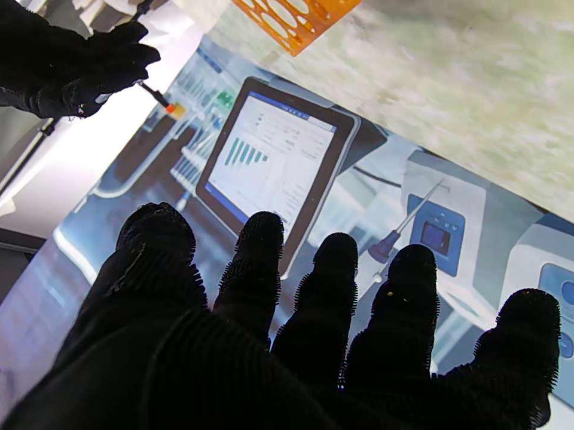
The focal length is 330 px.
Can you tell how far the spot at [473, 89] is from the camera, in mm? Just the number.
262
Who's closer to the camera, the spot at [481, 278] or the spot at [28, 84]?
spot at [28, 84]
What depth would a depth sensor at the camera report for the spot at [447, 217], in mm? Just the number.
560
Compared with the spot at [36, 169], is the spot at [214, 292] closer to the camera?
yep
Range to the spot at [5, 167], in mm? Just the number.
1276
